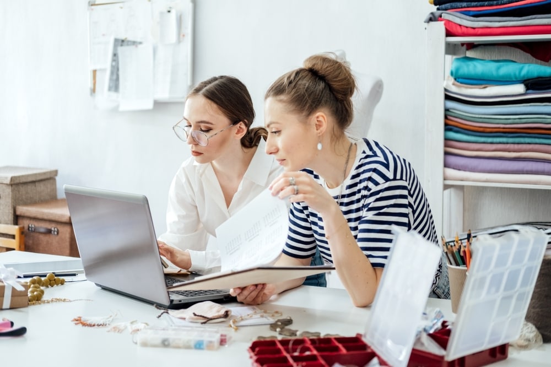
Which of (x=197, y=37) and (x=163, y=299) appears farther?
(x=197, y=37)

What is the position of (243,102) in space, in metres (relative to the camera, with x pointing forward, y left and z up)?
(1.98, 0.11, 0.26)

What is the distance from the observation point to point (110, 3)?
3.12 metres

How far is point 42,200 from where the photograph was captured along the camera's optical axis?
321 cm

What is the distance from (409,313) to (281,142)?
0.70 metres

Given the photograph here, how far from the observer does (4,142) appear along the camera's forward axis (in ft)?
11.9

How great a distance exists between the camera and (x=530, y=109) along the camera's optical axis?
1.81m

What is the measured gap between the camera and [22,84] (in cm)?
352

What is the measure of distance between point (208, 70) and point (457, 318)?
2.24m

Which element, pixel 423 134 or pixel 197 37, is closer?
pixel 423 134

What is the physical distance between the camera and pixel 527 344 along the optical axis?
3.31 ft

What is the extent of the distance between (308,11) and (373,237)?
1.53 meters

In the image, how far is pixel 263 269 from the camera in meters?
1.11

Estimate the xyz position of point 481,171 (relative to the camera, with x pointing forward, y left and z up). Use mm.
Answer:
(1899, -648, 39)

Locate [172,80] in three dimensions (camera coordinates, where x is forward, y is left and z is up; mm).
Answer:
(2934, 500, 500)

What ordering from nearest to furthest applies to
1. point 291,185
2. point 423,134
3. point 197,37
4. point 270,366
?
point 270,366
point 291,185
point 423,134
point 197,37

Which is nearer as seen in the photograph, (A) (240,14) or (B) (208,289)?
(B) (208,289)

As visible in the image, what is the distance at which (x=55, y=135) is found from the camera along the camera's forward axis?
3.44m

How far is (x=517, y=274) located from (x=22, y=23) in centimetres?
331

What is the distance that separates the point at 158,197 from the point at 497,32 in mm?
1869

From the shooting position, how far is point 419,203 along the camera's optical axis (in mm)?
1495

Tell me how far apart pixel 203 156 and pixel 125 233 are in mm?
668

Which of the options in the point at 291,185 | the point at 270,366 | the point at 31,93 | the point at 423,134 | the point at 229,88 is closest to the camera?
the point at 270,366
